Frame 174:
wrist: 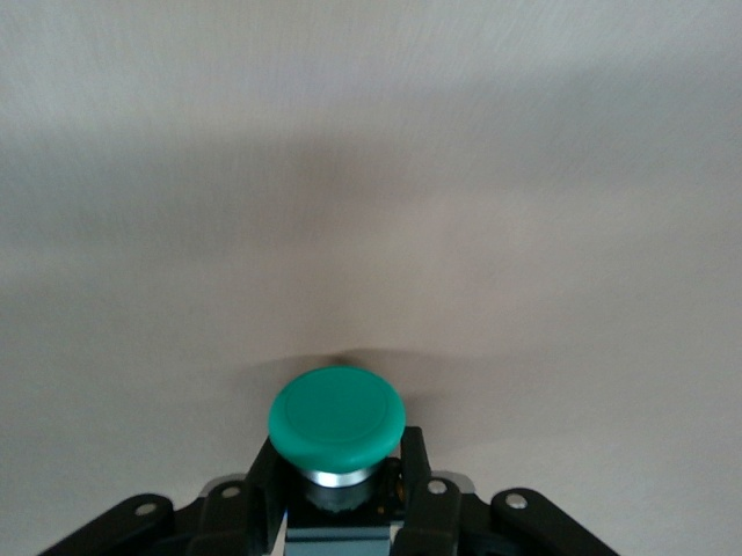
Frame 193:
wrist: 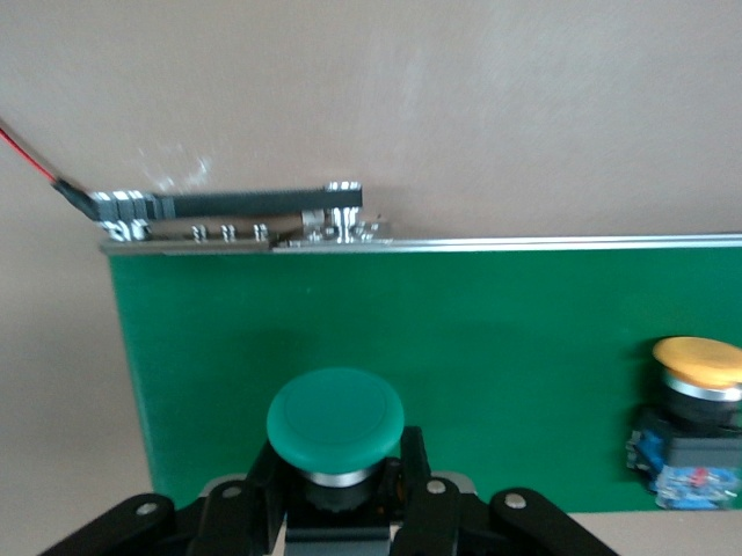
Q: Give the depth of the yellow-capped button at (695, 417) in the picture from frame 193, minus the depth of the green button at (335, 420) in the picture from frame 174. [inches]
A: 2.8
